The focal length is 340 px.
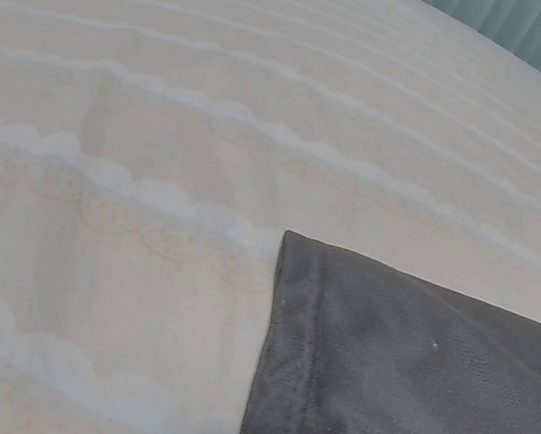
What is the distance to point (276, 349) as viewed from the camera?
107 mm

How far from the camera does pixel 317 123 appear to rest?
0.214 metres

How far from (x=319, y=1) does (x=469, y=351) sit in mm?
532

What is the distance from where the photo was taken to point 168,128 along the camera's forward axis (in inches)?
6.98

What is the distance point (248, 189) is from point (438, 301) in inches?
3.85

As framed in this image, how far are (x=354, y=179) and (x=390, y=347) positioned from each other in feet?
0.318

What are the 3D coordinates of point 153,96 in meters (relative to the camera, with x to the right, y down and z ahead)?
(-0.066, -0.068, 0.196)

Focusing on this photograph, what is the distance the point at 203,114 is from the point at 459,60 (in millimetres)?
493

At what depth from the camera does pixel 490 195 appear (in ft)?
0.708

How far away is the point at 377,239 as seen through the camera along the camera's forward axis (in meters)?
0.155

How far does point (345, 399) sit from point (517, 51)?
1.635 metres

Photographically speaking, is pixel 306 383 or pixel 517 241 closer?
pixel 306 383

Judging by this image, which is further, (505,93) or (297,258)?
(505,93)

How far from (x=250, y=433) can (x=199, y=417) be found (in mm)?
15

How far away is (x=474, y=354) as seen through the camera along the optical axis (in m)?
0.116

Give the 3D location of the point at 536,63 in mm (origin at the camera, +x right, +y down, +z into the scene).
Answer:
(1054, -721, 1154)

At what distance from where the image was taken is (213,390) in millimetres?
95

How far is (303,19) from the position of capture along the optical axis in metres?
0.385

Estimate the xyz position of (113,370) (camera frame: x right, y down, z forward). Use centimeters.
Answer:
(-4.8, 4.2, 9.4)

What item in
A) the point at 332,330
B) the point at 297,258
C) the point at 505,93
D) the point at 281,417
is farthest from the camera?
the point at 505,93

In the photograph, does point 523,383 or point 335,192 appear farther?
point 335,192

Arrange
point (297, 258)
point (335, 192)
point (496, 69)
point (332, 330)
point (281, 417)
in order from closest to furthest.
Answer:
1. point (281, 417)
2. point (332, 330)
3. point (297, 258)
4. point (335, 192)
5. point (496, 69)

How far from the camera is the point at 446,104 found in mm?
317
